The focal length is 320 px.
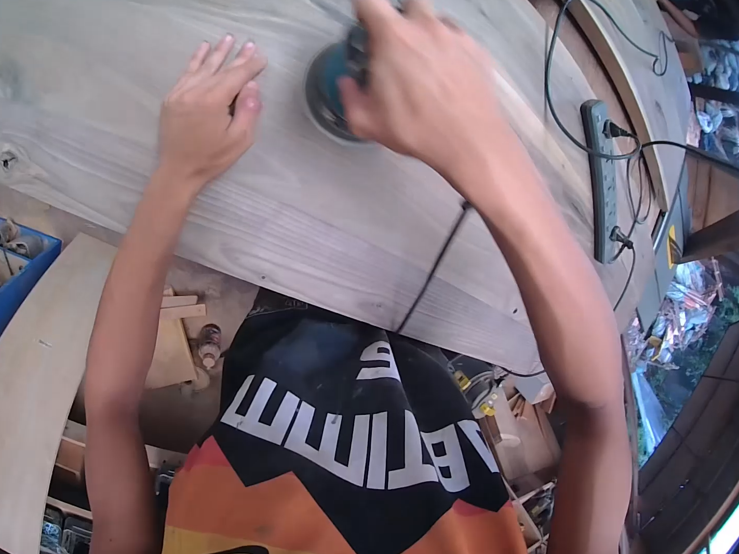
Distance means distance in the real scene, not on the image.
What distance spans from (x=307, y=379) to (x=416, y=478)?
165 millimetres

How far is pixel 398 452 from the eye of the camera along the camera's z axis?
0.236 metres

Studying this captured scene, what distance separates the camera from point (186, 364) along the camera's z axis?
43.32 inches

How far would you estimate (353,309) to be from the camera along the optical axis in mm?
417

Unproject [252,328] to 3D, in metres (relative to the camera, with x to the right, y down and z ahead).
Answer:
(-0.179, 0.080, 0.467)

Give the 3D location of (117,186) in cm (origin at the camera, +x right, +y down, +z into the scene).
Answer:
(-24.8, -9.4, 23.8)

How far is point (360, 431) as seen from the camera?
0.874 ft

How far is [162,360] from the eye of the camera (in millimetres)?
1048

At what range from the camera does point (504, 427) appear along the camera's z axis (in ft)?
6.642

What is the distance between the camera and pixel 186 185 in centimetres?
23.9

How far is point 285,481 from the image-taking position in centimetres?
18.3

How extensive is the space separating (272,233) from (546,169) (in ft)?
1.366

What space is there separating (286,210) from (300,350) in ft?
0.536

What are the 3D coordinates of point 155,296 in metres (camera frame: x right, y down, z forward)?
(-0.202, 0.019, 0.256)

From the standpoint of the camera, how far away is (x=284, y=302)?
0.520 meters

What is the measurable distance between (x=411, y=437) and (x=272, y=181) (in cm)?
28.0
